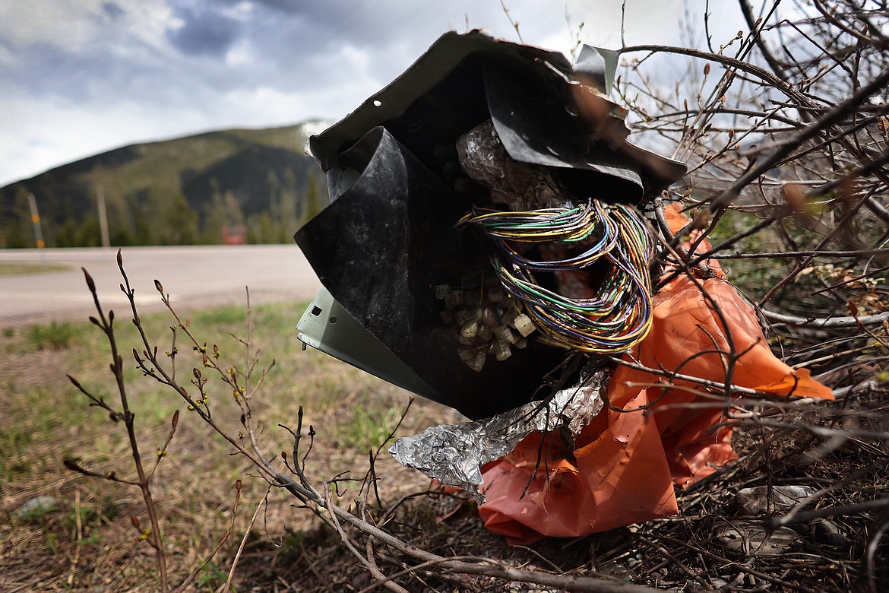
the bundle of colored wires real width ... 4.7 inches
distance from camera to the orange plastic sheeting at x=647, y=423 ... 18.0 inches
